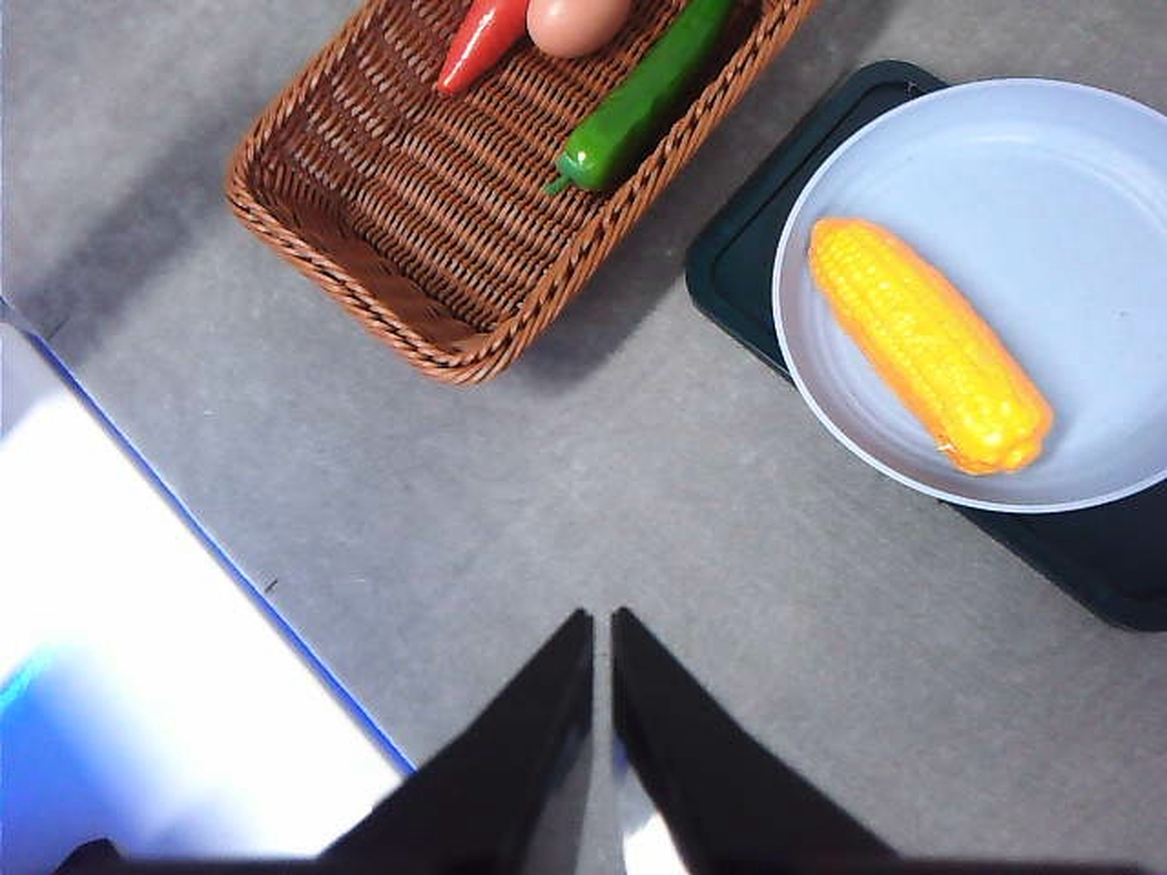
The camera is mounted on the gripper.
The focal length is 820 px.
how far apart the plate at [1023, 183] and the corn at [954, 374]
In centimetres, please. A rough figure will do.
12 centimetres
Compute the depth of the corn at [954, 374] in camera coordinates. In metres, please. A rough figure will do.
0.33 metres
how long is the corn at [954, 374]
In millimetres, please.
134 millimetres
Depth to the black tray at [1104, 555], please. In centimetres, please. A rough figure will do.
34 centimetres
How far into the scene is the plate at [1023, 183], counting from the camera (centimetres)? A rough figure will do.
39 centimetres
